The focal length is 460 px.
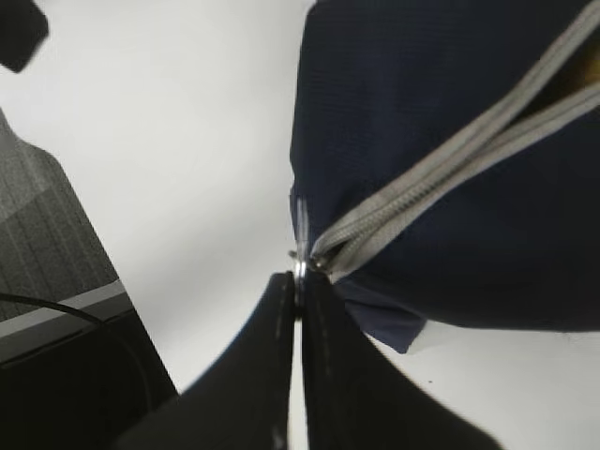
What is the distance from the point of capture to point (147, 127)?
39.3cm

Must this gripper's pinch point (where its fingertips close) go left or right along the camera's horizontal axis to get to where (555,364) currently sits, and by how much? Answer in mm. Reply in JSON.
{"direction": "right", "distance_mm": 161}

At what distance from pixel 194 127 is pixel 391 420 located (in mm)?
352

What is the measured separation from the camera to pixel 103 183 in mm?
389

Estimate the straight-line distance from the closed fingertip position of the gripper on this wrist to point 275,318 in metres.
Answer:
0.03

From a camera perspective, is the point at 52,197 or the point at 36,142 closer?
the point at 36,142

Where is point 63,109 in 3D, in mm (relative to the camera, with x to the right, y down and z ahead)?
(-213, -88, 414)

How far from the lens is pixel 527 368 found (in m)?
0.29

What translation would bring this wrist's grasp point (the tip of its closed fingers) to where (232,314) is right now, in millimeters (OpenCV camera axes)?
(-50, 54, 223)

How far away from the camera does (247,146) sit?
370 mm

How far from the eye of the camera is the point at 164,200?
0.38 m

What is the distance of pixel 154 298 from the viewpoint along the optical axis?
35.8cm

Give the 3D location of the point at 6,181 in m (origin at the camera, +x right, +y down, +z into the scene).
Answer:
(-0.879, -0.079, 1.378)

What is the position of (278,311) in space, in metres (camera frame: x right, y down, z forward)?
(-0.005, 0.021, 0.095)

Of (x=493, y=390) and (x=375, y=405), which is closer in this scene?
(x=375, y=405)

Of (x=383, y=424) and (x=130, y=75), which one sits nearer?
(x=383, y=424)

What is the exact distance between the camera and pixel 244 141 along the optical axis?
1.221ft

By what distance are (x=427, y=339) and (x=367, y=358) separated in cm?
25.2

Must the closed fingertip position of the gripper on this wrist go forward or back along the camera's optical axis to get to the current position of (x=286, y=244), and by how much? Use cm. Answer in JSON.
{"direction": "forward", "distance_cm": 22.6}

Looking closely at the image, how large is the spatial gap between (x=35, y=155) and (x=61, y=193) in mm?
160

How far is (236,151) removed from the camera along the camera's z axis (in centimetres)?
37.2

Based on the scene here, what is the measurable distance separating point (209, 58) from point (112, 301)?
2.387 feet

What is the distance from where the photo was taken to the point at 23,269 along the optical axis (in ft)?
4.22

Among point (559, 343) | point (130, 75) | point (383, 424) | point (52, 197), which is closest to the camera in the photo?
point (383, 424)

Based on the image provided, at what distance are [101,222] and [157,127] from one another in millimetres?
91

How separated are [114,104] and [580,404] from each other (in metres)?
0.41

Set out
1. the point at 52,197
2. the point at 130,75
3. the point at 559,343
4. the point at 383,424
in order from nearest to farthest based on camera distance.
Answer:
the point at 383,424
the point at 559,343
the point at 130,75
the point at 52,197
